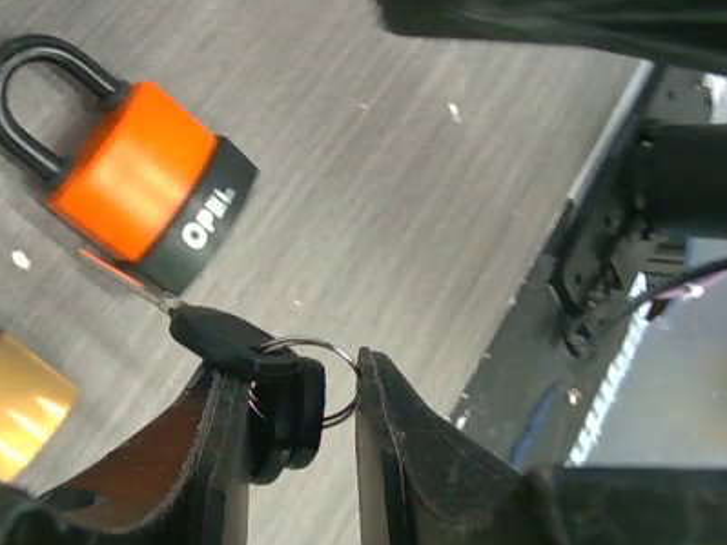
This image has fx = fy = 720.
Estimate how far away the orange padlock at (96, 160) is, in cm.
18.4
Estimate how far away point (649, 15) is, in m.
0.08
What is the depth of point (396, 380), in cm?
12.1
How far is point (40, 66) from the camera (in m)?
0.18
